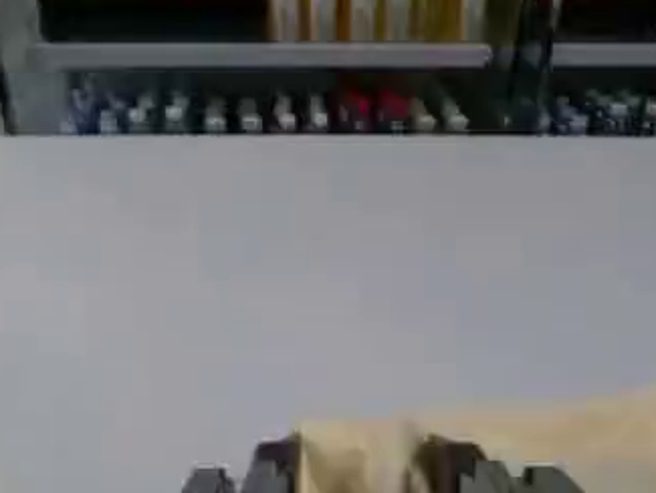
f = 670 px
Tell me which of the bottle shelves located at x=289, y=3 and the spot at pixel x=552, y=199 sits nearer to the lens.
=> spot at pixel x=552, y=199
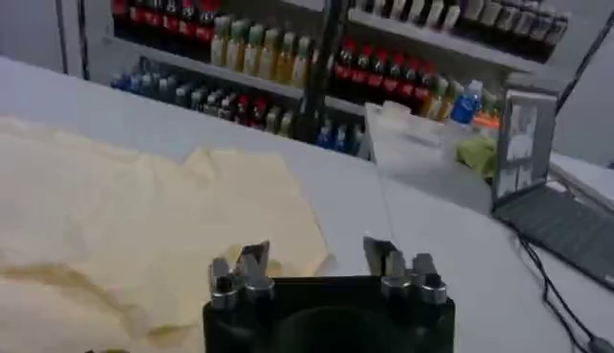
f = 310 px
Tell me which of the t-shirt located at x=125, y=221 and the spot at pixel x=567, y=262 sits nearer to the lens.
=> t-shirt located at x=125, y=221
